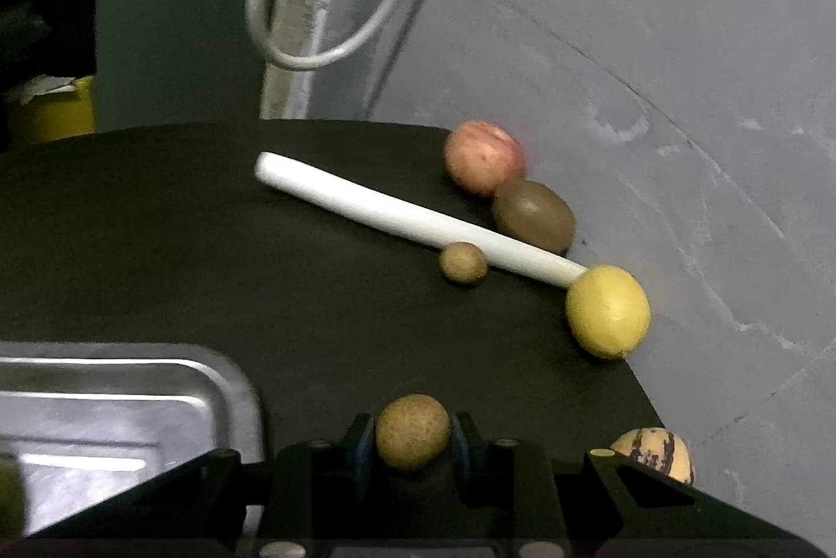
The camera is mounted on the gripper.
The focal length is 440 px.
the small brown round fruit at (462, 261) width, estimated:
3 cm.
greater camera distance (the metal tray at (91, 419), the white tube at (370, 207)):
The white tube.
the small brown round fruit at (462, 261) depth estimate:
27 cm.
